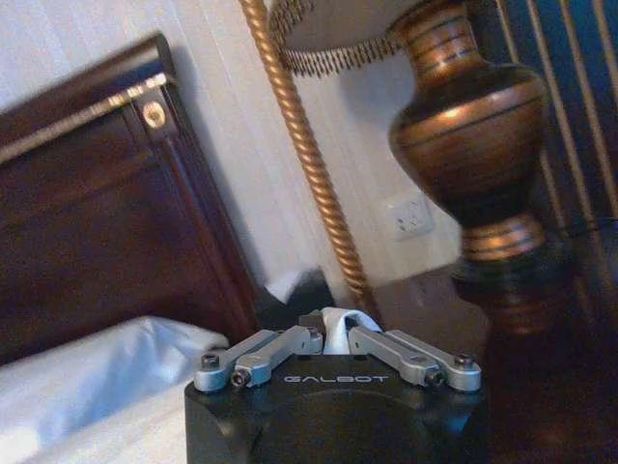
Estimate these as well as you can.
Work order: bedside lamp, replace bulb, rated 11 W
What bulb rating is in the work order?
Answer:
11 W
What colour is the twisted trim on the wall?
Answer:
Gold
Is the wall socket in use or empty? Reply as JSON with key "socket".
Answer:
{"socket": "empty"}
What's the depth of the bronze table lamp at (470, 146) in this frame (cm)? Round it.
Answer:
Around 44 cm.
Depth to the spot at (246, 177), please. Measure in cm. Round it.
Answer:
Around 78 cm.
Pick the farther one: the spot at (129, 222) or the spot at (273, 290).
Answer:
The spot at (129, 222).
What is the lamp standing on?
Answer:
The lamp is standing on a dark, shiny tabletop.
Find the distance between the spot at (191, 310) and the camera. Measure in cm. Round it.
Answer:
Around 81 cm.
